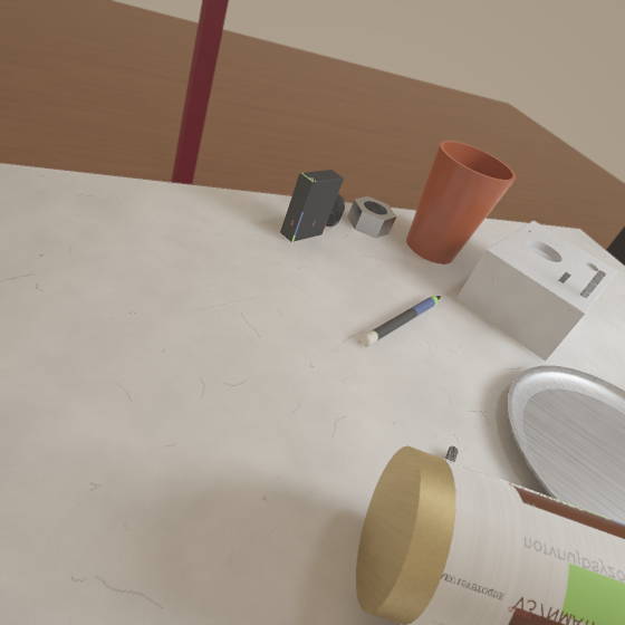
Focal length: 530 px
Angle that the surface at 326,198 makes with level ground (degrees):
90
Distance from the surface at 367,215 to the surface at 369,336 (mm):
164
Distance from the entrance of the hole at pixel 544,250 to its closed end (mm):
7
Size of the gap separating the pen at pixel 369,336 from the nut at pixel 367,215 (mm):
91
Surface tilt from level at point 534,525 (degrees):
3
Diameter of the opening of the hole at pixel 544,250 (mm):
34
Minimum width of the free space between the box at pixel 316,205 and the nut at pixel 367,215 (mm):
44
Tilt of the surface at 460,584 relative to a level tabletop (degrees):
53
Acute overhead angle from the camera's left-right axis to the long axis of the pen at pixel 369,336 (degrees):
48
